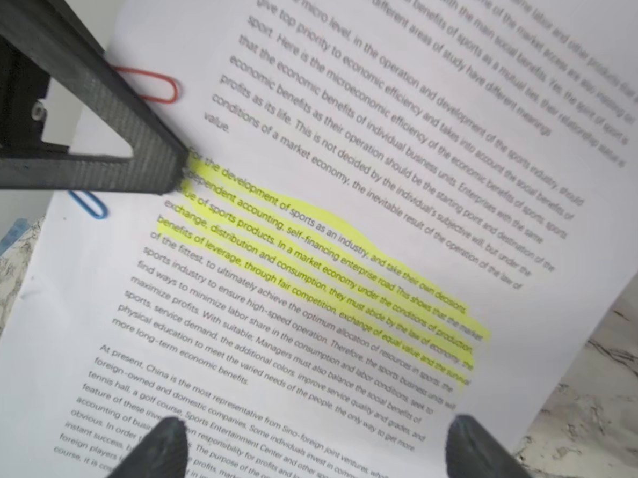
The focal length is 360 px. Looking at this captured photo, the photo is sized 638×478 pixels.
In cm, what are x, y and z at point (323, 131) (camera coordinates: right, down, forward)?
(0.1, -3.6, 12.8)

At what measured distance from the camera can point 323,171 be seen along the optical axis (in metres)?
0.13

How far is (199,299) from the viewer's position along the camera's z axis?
0.14m

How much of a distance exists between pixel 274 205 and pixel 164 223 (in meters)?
0.04

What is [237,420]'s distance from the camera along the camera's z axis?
0.16 m

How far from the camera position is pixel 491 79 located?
12.9cm

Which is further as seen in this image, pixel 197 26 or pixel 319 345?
pixel 319 345

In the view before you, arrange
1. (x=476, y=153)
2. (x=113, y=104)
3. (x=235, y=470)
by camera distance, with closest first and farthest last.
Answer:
(x=113, y=104)
(x=476, y=153)
(x=235, y=470)

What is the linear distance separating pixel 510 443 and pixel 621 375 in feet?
0.29

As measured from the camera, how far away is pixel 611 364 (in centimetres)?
21.9

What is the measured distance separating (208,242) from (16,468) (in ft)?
0.42

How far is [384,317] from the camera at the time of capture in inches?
6.10

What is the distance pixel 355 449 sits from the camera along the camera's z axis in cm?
17.3

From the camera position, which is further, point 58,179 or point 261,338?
point 261,338

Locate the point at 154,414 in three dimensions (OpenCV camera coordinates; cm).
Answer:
(-7.1, 7.0, 15.4)

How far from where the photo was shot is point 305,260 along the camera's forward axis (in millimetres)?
142

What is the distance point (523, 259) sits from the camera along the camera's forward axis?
154 mm

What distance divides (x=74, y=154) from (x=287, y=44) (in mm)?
74

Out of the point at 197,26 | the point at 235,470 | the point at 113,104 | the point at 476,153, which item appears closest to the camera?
the point at 113,104

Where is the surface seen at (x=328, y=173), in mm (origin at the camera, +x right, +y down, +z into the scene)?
(3, -23, 133)

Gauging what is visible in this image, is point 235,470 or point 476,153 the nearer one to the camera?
point 476,153

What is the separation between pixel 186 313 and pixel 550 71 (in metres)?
0.16

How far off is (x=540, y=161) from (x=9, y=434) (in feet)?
0.78
